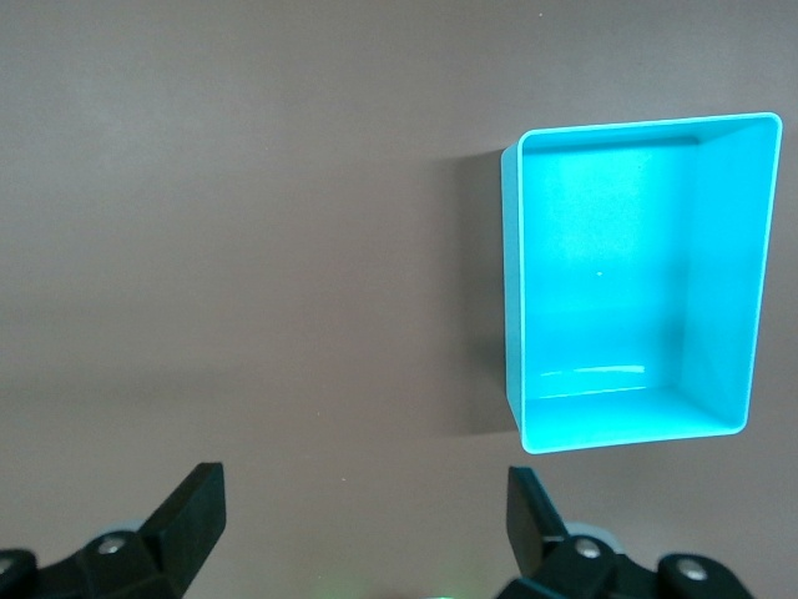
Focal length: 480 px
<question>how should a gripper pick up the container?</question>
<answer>pinch one of its side walls at the rim</answer>
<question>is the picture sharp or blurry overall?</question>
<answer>fairly sharp, slightly grainy</answer>
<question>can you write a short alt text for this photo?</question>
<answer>an empty bright blue plastic container sits on a plain grey surface, with black gripper fingers at the bottom edge.</answer>
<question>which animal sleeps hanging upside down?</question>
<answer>bats usually sleep hanging upside down by their feet.</answer>
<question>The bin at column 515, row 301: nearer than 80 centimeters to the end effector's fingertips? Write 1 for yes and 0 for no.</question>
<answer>1</answer>
